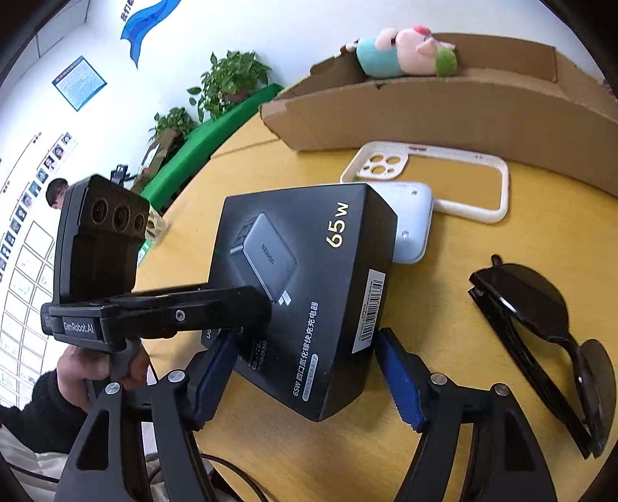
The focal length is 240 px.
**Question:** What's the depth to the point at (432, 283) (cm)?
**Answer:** It's roughly 13.2 cm from the lens.

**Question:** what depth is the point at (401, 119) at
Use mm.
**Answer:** It's about 169 mm away.

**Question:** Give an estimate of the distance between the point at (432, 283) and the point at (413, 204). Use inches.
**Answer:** It's about 2.0 in.

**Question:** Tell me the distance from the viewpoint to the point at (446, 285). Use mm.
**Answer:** 127 mm, roughly.

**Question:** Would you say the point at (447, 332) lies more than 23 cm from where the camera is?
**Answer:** Nope.

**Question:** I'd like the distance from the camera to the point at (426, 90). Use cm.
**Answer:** Depth: 12.6 cm.

